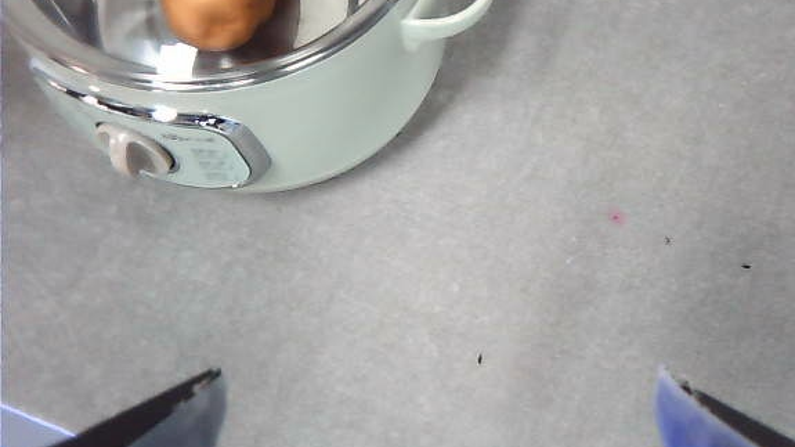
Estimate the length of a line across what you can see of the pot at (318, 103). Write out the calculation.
Actual size ≈ 21.8 cm
Opposite edges: (29, 64), (440, 64)
Size in the image = 440 - 29 = 411 px
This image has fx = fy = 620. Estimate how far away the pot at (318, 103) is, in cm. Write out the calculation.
Distance = focal length · actual size / size in the image = 620 · 21.8 / 411 = 32.9 cm
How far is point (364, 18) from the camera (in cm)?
29.9
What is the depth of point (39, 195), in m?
0.412
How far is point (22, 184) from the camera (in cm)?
41.4
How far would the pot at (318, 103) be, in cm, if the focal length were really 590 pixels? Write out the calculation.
Distance = focal length · actual size / size in the image = 590 · 21.8 / 411 = 31.3 cm
